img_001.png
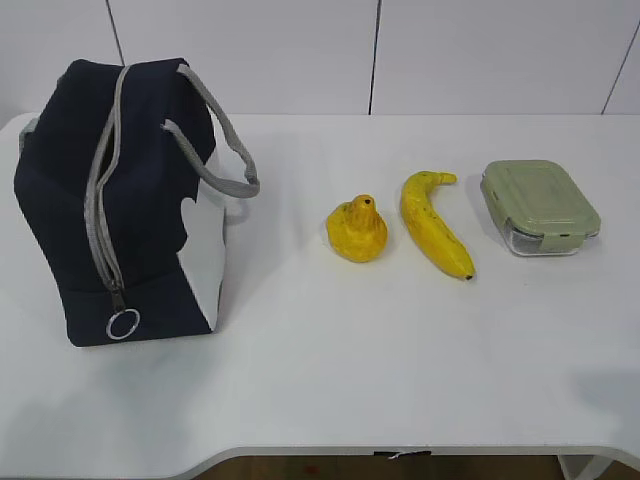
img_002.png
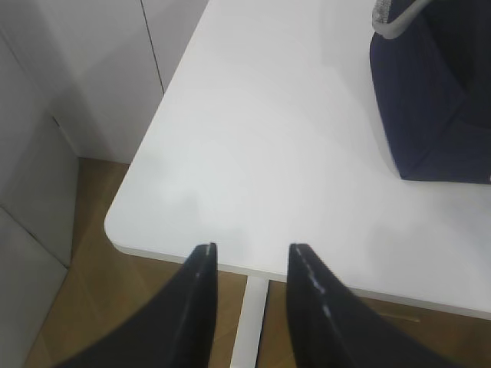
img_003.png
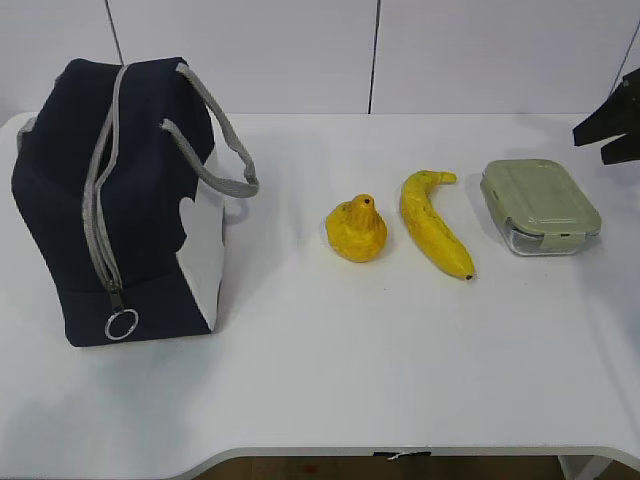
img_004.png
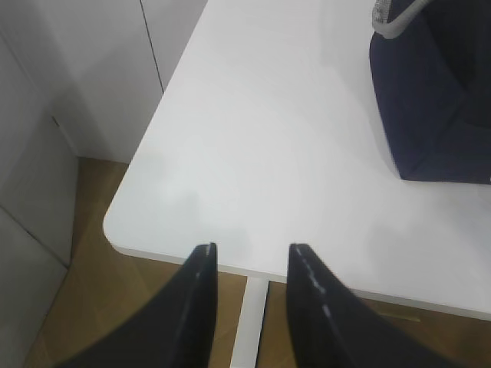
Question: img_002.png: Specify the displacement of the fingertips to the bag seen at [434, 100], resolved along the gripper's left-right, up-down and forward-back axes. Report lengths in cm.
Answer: 15.2 centimetres right, 1.8 centimetres up and 21.6 centimetres forward from the fingertips.

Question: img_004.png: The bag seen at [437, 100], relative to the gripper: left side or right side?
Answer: That's right.

